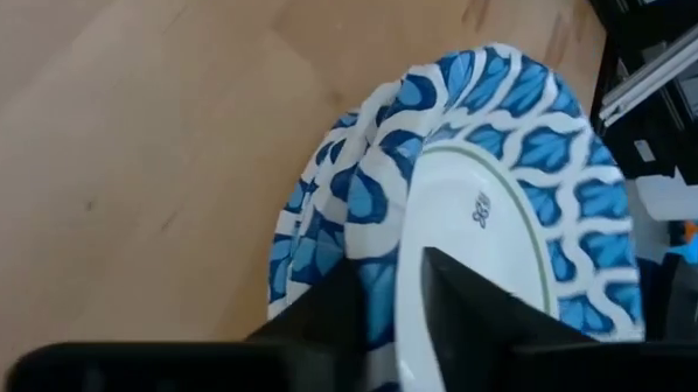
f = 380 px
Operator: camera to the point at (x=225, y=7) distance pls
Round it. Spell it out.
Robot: Sixteen centimetres
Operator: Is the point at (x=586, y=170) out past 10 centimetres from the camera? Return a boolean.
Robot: True
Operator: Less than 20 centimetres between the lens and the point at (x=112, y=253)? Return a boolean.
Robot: True
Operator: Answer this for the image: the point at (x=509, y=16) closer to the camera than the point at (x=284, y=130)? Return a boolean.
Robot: False
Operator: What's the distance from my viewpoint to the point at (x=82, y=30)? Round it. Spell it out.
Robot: Thirteen centimetres
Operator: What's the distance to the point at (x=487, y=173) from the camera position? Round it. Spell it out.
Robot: Eighteen centimetres
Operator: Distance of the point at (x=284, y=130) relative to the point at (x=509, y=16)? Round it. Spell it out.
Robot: Twenty-four centimetres
